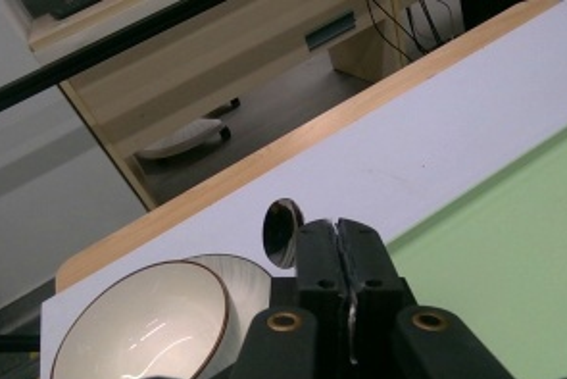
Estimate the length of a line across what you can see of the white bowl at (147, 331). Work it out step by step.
True span ~ 11.1 cm
Edge pixels: (52, 376), (226, 298)
Apparent span = sqrt((226 - 52)**2 + (376 - 298)**2) = 191 px
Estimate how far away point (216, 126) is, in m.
1.810
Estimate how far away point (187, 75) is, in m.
1.342
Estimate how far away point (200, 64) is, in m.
1.343
